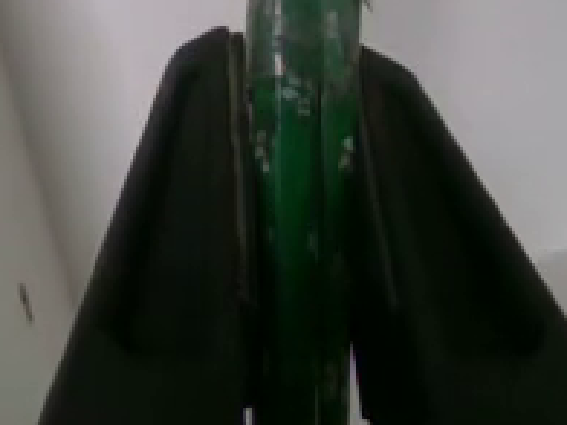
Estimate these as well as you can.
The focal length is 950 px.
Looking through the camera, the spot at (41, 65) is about 0.279 metres away.
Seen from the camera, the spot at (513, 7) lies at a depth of 0.267 metres.
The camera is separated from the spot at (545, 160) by 0.267 metres.
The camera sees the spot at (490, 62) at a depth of 0.268 metres.
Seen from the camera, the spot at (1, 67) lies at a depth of 0.272 metres.
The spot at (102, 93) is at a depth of 0.279 metres.
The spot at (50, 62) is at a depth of 0.279 metres.
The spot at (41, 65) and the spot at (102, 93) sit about 0.021 metres from each other.
